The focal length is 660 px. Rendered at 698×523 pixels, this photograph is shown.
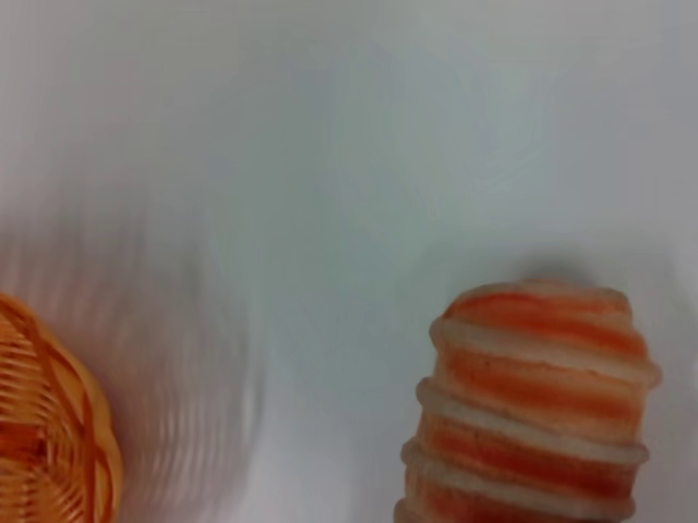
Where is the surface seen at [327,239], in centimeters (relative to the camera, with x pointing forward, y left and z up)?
(23.8, 1.0, 0.9)

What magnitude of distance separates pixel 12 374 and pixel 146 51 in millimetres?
141

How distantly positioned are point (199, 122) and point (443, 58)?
3.90 inches

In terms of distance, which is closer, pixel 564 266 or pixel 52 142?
pixel 564 266

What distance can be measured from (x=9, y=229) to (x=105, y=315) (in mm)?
66

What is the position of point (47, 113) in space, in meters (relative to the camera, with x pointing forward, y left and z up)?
(0.290, 0.134, 0.065)

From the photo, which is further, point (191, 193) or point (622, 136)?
point (191, 193)

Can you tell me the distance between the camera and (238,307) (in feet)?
0.817

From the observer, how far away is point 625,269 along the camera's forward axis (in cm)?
20.2

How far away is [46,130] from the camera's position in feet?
0.951

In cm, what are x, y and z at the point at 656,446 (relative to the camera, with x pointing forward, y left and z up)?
(19.5, -8.8, -5.4)

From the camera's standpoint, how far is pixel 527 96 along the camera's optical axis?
0.711 ft

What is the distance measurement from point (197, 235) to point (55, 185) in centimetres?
7.6

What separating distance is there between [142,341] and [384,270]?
0.343 feet

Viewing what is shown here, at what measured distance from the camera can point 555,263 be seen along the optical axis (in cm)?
20.9

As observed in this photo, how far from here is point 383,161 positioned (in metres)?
0.233

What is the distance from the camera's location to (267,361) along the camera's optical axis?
0.797 feet

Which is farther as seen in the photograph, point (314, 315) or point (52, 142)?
point (52, 142)

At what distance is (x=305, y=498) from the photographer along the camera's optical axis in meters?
0.233

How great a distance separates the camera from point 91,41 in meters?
0.285

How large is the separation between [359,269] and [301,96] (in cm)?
6.9
